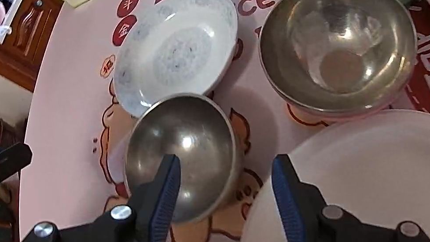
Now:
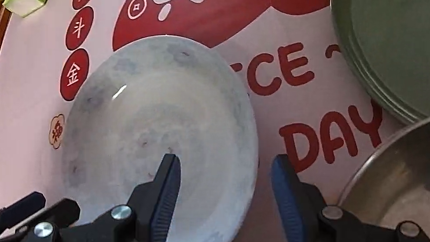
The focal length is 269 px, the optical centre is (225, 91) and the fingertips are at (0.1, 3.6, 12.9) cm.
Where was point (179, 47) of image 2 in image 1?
out of view
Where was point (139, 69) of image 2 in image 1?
[174, 10]
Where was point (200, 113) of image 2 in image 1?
[210, 27]
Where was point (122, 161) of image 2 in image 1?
[159, 64]
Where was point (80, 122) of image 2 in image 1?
[131, 45]
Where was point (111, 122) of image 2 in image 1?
[153, 43]
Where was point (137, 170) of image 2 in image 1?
[168, 66]
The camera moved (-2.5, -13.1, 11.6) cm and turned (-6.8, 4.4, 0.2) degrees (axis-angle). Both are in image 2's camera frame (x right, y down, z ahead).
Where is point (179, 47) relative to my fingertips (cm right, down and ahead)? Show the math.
In image 1: out of view, so can't triangulate
Depth by eye ≈ 19.3 cm
Right of the camera = (x - centre x) · depth / focal length = (179 - 225) · 19.3 / 269 = -3.3 cm
Down from the camera = (y - centre y) · depth / focal length = (47 - 91) · 19.3 / 269 = -3.2 cm
Offset = (right, down, depth) - fingertips = (-3.3, -3.2, 19.3) - (0.1, 3.6, 12.9) = (-3.4, -6.8, 6.4) cm
Between the fingers? no
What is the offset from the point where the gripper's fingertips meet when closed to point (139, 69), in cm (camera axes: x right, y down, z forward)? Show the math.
In image 1: (174, 10)
Lens distortion: small
Without the rotation = (174, 10) rotated by (6.8, -4.4, -0.2) degrees = (149, -28)
Parallax in y = -28 - 69 = -97 px
Pixels from centre = -28 - 91 = -119 px
Depth = (focal length · move down - pixels from centre · move ahead) / parallax = (269 · (-13.1) - (-119) · 11.6) / (-97) = (-3523.9 - (-1380.4)) / (-97) = -2143.5 / (-97) = 22.1 cm
Right of the camera ≈ -7.3 cm
Down from the camera ≈ -1.8 cm
Offset = (right, down, depth) - fingertips = (-7.3, -1.8, 22.1) - (0.1, 3.6, 12.9) = (-7.4, -5.4, 9.2) cm
Between the fingers? no
